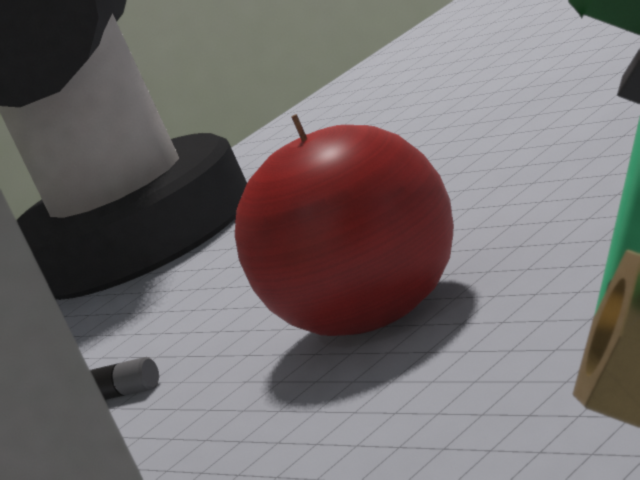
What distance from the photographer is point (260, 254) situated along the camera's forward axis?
0.713 meters

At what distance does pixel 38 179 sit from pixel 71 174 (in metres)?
0.025

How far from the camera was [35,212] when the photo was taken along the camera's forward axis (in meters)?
1.009

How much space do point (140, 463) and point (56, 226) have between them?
272 millimetres

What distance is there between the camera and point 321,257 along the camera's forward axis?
0.699 metres

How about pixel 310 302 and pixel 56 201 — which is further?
pixel 56 201

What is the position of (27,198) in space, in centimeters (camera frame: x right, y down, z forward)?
(-57.9, -8.2, 383.0)

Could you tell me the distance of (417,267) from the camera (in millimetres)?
709

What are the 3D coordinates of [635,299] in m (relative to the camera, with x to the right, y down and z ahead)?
(0.049, 0.009, 0.299)

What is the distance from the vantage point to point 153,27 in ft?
11.974

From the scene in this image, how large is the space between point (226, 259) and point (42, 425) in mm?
607

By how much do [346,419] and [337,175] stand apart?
0.302 feet

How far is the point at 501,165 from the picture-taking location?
0.871m

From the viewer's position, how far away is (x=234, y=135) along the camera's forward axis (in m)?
3.700

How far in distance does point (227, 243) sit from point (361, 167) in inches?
9.55

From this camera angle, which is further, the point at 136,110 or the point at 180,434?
the point at 136,110

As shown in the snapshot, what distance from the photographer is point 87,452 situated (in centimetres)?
31.5

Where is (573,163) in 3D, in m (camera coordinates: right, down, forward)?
(0.109, -0.033, 0.830)

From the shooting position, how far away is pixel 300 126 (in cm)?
72.5

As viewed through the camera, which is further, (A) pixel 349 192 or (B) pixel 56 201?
(B) pixel 56 201

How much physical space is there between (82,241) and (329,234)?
0.883 feet
